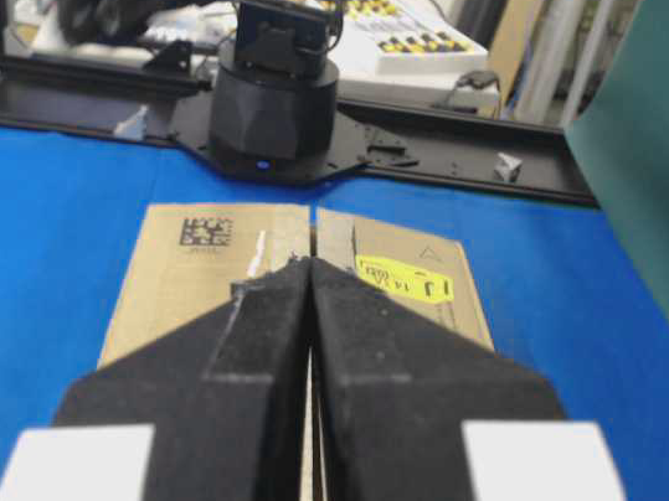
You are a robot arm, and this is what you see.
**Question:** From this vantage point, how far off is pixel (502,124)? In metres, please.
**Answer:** 0.981 m

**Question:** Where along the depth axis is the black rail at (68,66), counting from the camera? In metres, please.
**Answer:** 0.921 m

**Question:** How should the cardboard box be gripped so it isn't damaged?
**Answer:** Gently by its sides, without crushing it

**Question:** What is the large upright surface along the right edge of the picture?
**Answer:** A teal panel

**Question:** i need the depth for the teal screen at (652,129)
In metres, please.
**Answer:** 0.796 m

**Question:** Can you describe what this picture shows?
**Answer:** A black gripper is over a cardboard box with a yellow label on a blue surface, with a black round-based mount and a black rail behind it.

